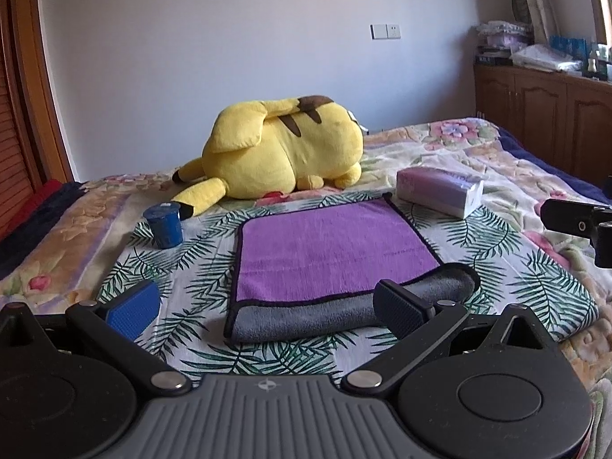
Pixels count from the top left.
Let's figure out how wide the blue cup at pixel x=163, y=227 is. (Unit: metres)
Close to 0.056 metres.
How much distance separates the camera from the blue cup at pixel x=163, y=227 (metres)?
0.537 metres, roughly.
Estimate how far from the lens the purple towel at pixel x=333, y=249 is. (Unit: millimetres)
Maybe 476 millimetres.
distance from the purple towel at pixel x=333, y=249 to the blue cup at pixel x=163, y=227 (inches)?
~10.9 inches
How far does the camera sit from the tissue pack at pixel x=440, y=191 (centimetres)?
Roughly 52.1 centimetres.
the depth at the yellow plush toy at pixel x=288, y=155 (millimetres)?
I'd say 739 millimetres.
